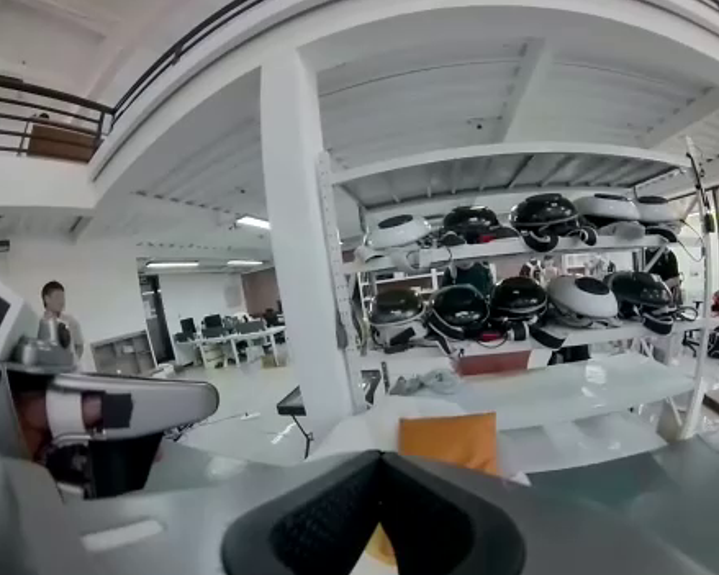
Q1. is the pillow located at <451, 443> behind point <357, 316> depth-wise
A1. no

Q2. is point <366, 446> behind point <354, 284> depth-wise
A2. no

Q3. is point <241, 251> behind point <416, 158> depth-wise
A3. yes

Q4. is point <212, 184> behind point <477, 248> depth-wise
A4. yes

